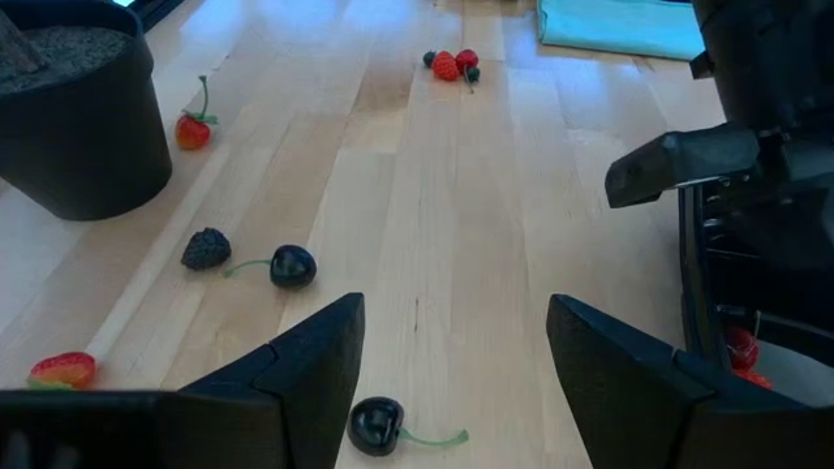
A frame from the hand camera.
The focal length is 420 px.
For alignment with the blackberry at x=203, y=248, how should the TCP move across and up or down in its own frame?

The in-plane displacement from the gripper axis to the blackberry at x=203, y=248 amounts to 13.5 centimetres left and 3.1 centimetres down.

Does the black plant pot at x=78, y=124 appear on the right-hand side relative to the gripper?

no

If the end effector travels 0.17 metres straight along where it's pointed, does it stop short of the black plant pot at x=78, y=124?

no

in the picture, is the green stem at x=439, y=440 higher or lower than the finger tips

In the picture, the green stem at x=439, y=440 appears lower than the finger tips.

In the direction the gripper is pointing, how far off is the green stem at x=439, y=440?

About 5.4 centimetres, forward only.

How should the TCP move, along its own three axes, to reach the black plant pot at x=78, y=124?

The hand-frame displacement from the fingertips to the black plant pot at x=78, y=124 is 18.9 centimetres left, 3.7 centimetres up and 12.7 centimetres forward.

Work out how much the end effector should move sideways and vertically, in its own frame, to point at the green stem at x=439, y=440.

To line the gripper up with the green stem at x=439, y=440 in its own frame, it should move 0.2 centimetres left and 9.9 centimetres down.

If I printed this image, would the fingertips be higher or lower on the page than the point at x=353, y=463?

In the image, the fingertips appear higher than the point at x=353, y=463.

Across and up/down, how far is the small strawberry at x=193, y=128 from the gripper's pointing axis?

In the tool frame, pointing the fingers straight at the small strawberry at x=193, y=128 calls for a shift of 18.1 centimetres left and 2.6 centimetres up.

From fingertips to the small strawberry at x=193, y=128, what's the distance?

The fingertips are 29.0 centimetres from the small strawberry at x=193, y=128.

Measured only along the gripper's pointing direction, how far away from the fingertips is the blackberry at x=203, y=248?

Approximately 12.7 centimetres.

